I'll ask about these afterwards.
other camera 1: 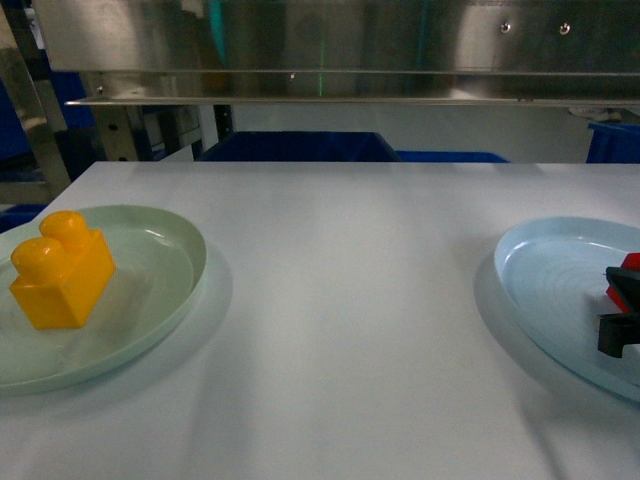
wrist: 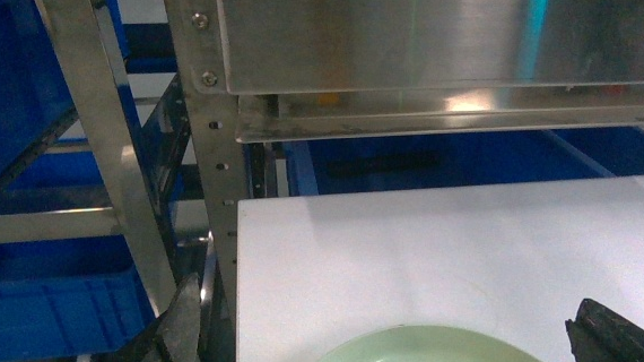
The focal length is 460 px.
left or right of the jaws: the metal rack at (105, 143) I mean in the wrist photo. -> Left
